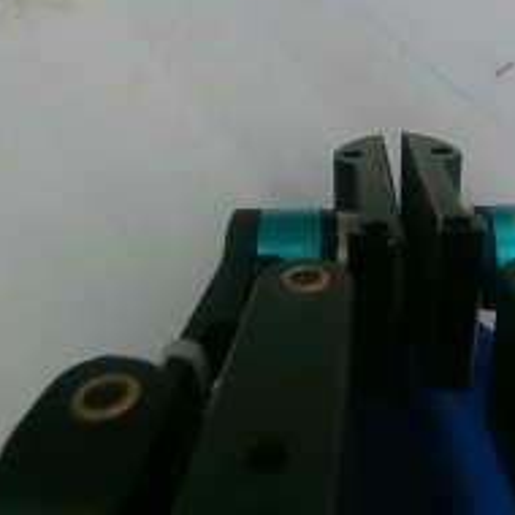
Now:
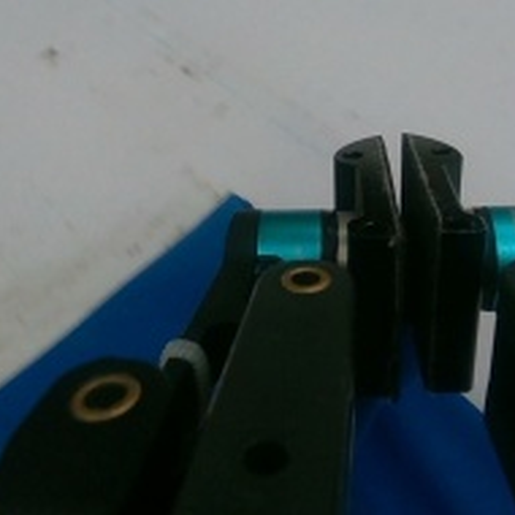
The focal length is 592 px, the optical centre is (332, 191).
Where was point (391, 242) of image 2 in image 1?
on the gripper
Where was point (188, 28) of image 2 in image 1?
out of view
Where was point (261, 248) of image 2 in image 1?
on the gripper
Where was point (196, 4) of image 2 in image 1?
out of view
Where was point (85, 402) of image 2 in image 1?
on the gripper
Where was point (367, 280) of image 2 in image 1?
on the gripper
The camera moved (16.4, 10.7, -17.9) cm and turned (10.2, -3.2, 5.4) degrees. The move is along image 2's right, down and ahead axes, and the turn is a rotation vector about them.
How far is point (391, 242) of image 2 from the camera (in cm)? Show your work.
Same point in image 1: it moves with the camera, so can't triangulate
Depth by eye: about 8.4 cm
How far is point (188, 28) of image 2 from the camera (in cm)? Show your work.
Same point in image 1: out of view, so can't triangulate
Depth by eye: about 28.2 cm
